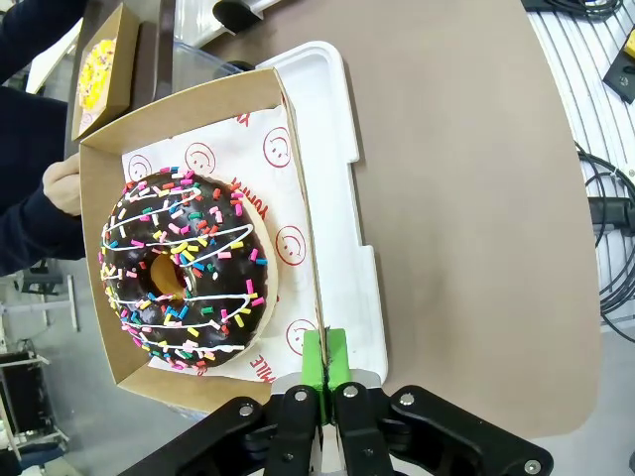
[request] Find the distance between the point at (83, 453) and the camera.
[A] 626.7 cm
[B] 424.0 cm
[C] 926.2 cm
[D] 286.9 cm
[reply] [D] 286.9 cm
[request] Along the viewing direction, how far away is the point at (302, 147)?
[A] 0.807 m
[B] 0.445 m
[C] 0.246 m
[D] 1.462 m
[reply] [B] 0.445 m
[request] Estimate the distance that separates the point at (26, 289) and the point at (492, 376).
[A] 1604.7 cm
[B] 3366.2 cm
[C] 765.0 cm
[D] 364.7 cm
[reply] [D] 364.7 cm
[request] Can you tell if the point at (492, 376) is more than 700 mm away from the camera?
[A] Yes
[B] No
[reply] [B] No
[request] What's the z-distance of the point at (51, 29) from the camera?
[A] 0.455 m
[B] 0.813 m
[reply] [A] 0.455 m
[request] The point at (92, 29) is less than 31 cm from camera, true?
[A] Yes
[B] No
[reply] [B] No
